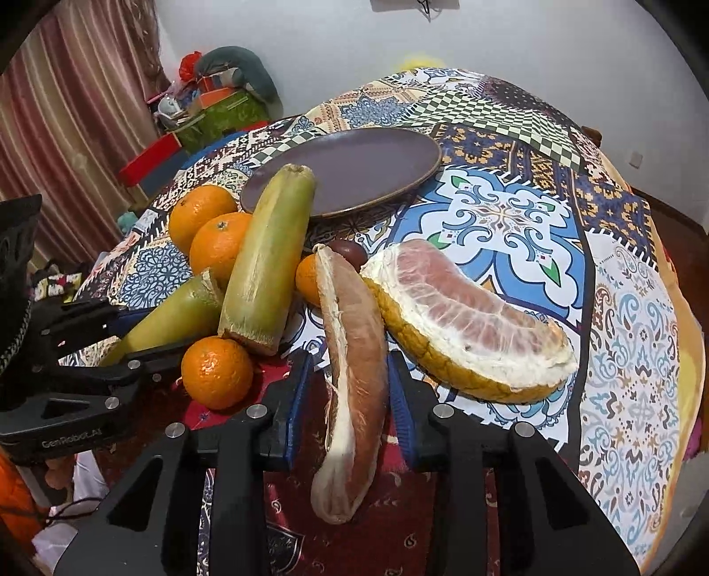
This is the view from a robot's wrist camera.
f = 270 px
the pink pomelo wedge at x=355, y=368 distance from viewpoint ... 0.09 m
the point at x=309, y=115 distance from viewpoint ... 0.38 m
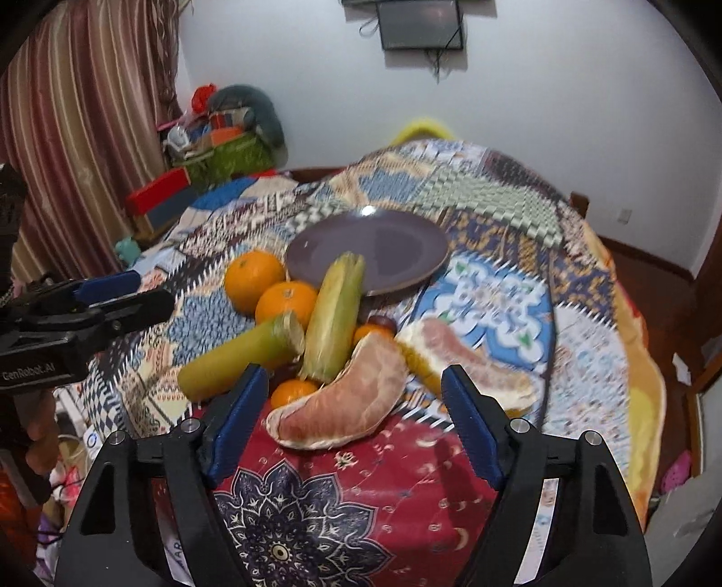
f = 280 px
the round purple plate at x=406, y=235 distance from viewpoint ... 0.34 m
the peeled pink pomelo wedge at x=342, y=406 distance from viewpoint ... 0.16 m
